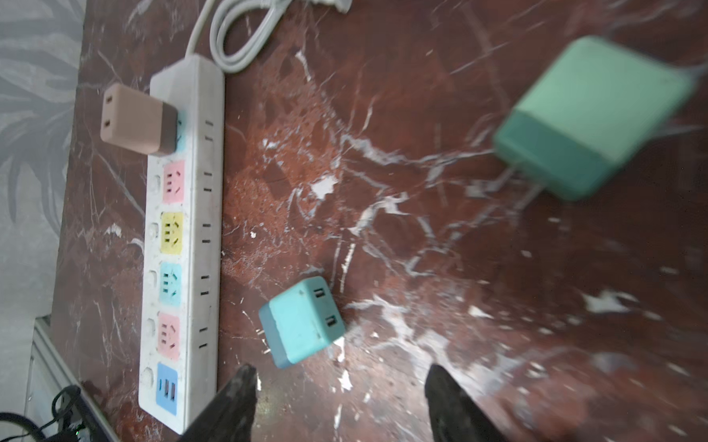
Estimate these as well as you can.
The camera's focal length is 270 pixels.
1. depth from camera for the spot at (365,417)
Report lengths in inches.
6.7 inches.
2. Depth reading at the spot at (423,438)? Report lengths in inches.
6.1 inches.
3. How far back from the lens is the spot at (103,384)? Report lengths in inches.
13.6 inches.
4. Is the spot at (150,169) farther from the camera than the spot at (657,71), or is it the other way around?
The spot at (150,169).
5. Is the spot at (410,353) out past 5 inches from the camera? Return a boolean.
True
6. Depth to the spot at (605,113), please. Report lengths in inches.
4.2 inches.
